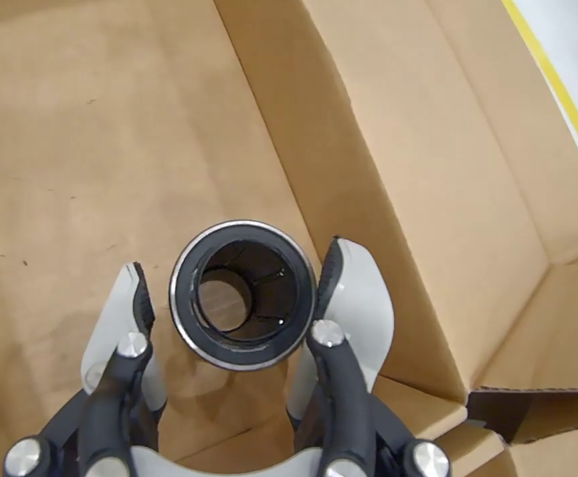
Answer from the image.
[request] Kindly provide the distance between the spot at pixel (x=536, y=26) and the spot at pixel (x=412, y=376). Give it in cm. Round it.
[reply] 197
[request] For my depth test, please say which of the spot at pixel (x=23, y=338) and the spot at pixel (x=536, y=26) is the farther object.
[reply] spot at pixel (x=536, y=26)
[request] How far are the spot at pixel (x=163, y=265) and the spot at pixel (x=23, y=338) from each other, in cm? Round it.
[reply] 8
[request] Which lies at the greater depth: the spot at pixel (x=293, y=96) or the spot at pixel (x=179, y=16)?
[reply] spot at pixel (x=179, y=16)
[request] Please report the distance between the lens and the spot at pixel (x=163, y=265). Give it in cm. Round it.
[reply] 17
[request] So how far is the spot at pixel (x=293, y=96) from the spot at pixel (x=35, y=158), in cm? Round it.
[reply] 14
